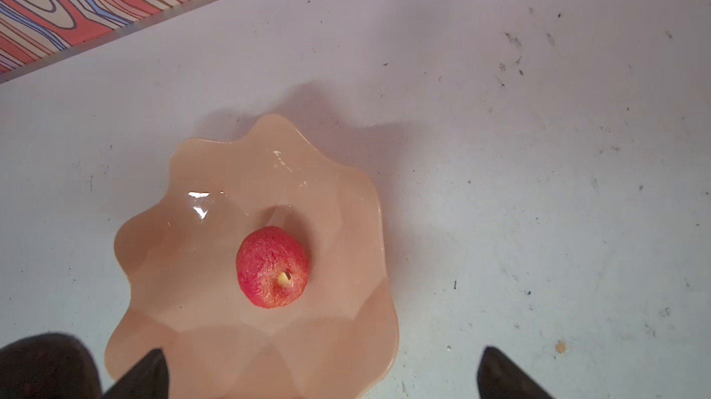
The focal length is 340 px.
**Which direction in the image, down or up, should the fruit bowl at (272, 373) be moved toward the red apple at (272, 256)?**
up

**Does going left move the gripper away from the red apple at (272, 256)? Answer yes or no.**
No

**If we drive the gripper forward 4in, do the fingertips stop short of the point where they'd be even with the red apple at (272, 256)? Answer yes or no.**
Yes

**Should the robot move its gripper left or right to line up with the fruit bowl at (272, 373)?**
left

